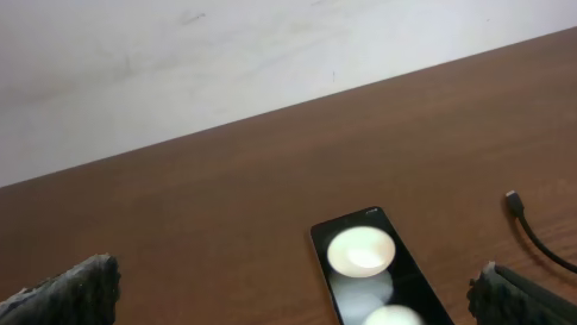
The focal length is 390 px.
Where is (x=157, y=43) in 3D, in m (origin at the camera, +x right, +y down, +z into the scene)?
(-0.186, -0.170, 0.551)

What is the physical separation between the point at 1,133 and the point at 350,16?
0.550 metres

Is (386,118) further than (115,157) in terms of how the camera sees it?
No

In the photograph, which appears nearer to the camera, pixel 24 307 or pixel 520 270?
pixel 24 307

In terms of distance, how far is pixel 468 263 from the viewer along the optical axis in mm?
293

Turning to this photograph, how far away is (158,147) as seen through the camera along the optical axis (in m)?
0.613

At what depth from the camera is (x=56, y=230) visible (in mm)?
482

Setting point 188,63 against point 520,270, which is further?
point 188,63

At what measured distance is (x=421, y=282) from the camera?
28.4cm

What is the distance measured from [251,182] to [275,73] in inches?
8.25

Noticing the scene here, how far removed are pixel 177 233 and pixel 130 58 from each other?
0.287 meters

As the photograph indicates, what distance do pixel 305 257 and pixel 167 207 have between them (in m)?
0.201

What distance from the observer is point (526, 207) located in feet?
1.060

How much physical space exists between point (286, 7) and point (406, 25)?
18.9cm

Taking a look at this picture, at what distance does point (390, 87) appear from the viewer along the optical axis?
1.941 ft

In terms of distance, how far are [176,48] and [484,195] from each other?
0.446m

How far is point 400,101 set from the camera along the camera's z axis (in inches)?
21.47

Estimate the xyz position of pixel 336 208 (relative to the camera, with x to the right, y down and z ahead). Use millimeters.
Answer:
(48, 46, 386)

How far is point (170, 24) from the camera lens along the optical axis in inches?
21.27

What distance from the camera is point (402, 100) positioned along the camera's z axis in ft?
1.783

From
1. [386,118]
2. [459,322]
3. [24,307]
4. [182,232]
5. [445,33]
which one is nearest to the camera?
[24,307]

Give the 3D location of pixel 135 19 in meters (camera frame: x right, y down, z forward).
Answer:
(-0.211, -0.197, 0.531)

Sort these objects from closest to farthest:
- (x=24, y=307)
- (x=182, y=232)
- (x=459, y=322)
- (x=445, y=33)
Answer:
(x=24, y=307)
(x=459, y=322)
(x=182, y=232)
(x=445, y=33)
